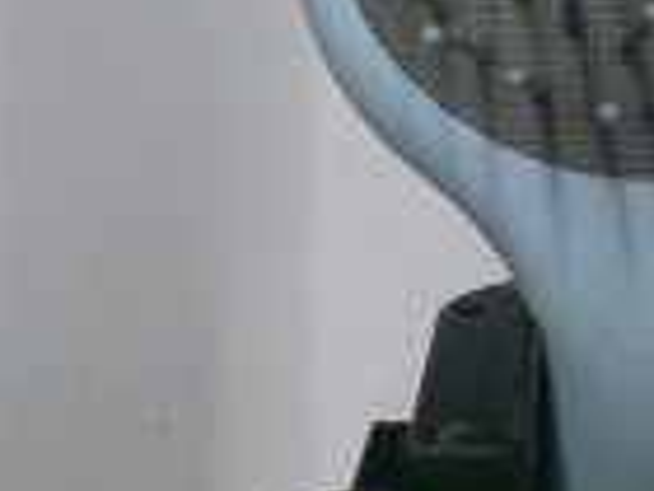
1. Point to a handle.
<642, 432>
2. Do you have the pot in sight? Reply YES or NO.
NO
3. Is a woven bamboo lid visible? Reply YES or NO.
NO
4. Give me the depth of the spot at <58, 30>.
Estimated at 259mm.
